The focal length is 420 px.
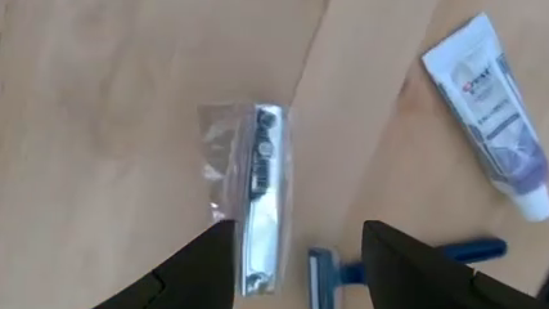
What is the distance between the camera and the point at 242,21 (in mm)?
154

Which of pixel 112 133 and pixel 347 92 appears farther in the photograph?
pixel 347 92

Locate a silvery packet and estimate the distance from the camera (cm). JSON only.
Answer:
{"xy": [251, 192], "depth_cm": 16.1}

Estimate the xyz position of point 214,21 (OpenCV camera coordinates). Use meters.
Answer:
(-0.022, -0.048, 0.151)

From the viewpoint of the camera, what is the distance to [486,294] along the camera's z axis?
2.58 inches

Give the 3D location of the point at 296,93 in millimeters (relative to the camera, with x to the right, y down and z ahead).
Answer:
(9, -24, 168)

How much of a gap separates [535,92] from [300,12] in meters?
0.13

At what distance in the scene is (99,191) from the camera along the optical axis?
153 mm

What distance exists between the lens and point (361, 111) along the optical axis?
0.18 m

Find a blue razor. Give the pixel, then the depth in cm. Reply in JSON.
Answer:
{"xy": [325, 289], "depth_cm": 18.6}

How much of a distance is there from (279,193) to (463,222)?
10.9cm

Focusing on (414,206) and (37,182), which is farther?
(414,206)

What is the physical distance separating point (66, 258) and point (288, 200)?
0.09 meters

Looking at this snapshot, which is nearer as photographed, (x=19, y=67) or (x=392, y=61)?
(x=19, y=67)

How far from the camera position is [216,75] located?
15.6cm

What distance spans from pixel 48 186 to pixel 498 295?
0.467ft

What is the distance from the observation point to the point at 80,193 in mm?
151

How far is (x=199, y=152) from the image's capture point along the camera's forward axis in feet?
0.53

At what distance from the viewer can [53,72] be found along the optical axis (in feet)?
0.45
